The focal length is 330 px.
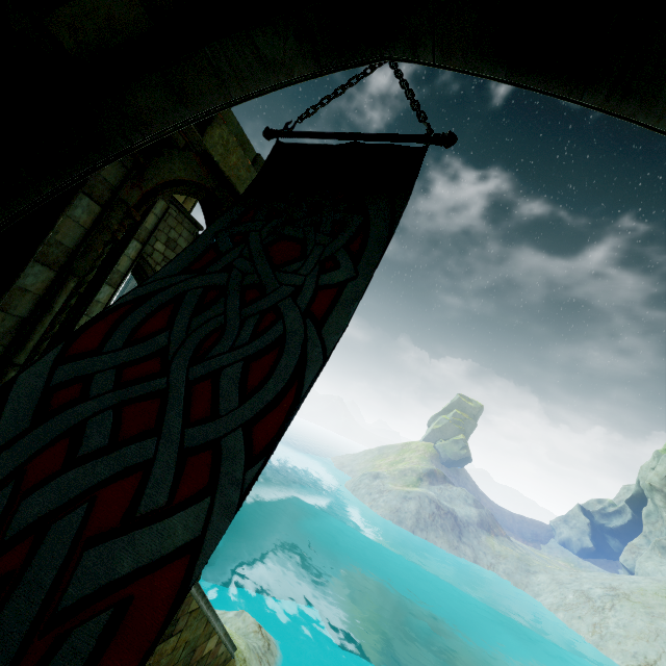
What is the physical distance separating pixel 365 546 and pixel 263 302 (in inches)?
1685

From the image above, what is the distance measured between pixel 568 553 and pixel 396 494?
35147mm

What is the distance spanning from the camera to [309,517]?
4272 centimetres

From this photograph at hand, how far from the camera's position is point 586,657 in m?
27.8

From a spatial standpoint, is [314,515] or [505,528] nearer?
[314,515]

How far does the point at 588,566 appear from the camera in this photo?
171ft

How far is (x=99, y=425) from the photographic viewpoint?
75.0 inches

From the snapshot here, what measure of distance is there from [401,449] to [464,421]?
1554 centimetres

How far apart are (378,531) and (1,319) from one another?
144 ft

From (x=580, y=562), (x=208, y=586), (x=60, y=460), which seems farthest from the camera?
(x=580, y=562)

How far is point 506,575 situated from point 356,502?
19.1 m

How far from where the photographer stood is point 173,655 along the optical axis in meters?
6.62

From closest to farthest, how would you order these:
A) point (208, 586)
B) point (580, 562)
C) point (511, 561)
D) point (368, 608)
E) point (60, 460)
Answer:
1. point (60, 460)
2. point (208, 586)
3. point (368, 608)
4. point (511, 561)
5. point (580, 562)

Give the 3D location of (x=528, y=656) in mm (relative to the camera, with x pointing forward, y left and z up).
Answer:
(26500, -15527, -25713)

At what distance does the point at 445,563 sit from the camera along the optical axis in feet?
121

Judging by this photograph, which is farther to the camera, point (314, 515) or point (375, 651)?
point (314, 515)

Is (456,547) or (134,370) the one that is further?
(456,547)

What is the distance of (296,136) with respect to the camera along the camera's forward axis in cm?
336

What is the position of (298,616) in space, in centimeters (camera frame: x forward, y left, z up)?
(1555, 163, -1324)

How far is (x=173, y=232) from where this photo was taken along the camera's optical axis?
35.7 ft

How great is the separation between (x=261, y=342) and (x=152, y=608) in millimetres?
1432

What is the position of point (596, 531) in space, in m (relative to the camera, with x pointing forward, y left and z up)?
(55.94, -44.31, -33.30)

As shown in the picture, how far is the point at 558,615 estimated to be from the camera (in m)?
32.3
